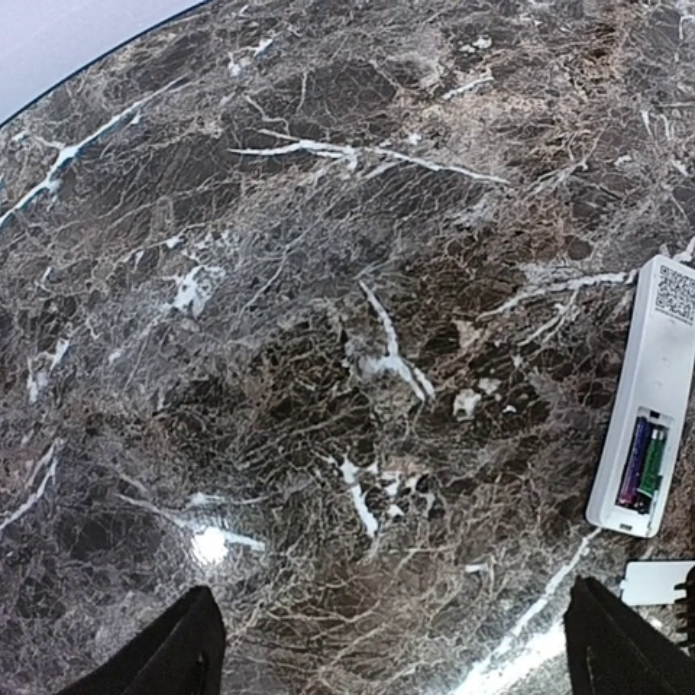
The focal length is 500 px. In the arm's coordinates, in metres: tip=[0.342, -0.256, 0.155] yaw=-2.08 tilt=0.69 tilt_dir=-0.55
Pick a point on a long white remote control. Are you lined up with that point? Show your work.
Long white remote control: at (649, 411)
Spot straight below the gripper: (387, 541)
Gap right in the image ≈ 0.132 m
Gap up in the image ≈ 0.055 m
Image right, in the arm's axes = (cos(yaw), sin(yaw)) = (cos(-2.08), sin(-2.08)) = (-0.487, -0.873)
Image up, in the arm's axes = (-sin(yaw), cos(yaw)) = (0.873, -0.487)
Move = gap right * image right + gap up * image up = 0.132 * (-0.487, -0.873) + 0.055 * (0.873, -0.487) = (-0.016, -0.142) m
Goal = tip + move = (0.342, -0.256) + (-0.016, -0.142) = (0.326, -0.398) m
Length of the move = sqrt((-0.016)^2 + (-0.142)^2) = 0.143 m
Lined up (within 0.02 m)? 0.143 >= 0.02, so no
